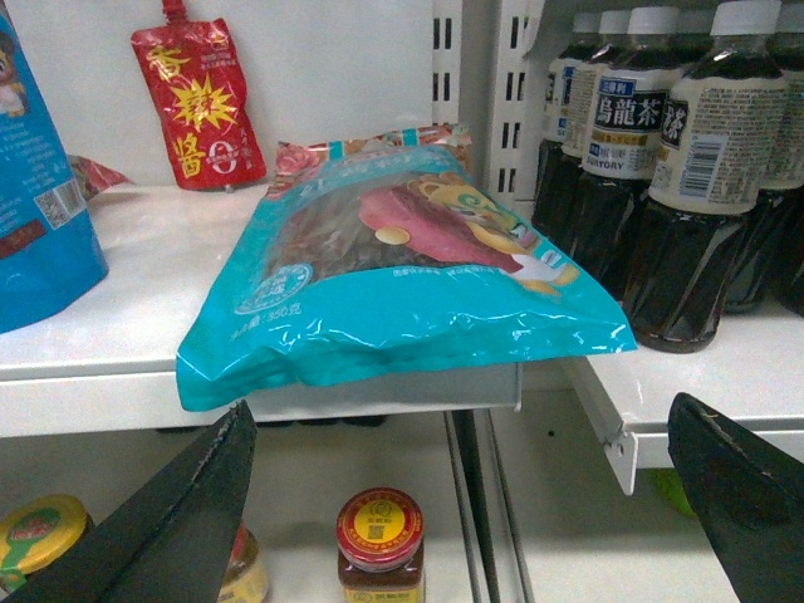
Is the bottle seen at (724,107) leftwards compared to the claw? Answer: no
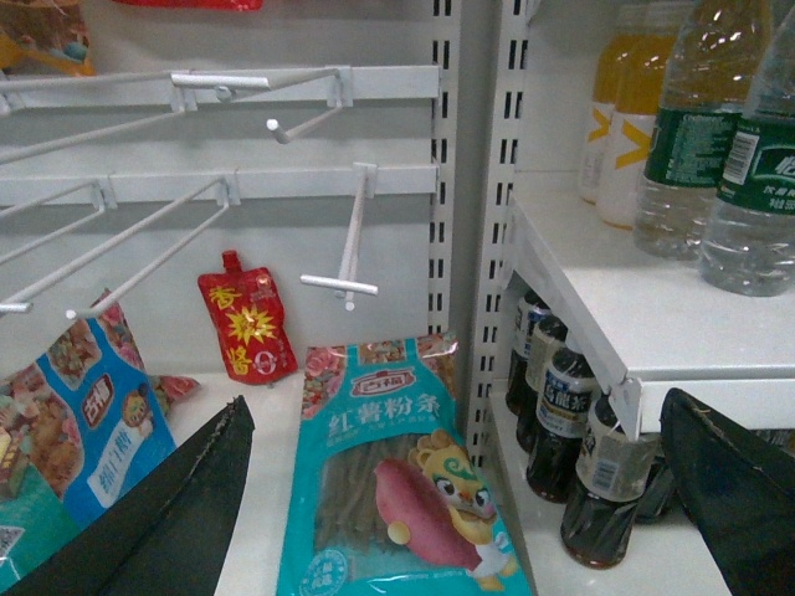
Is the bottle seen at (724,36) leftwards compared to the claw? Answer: no
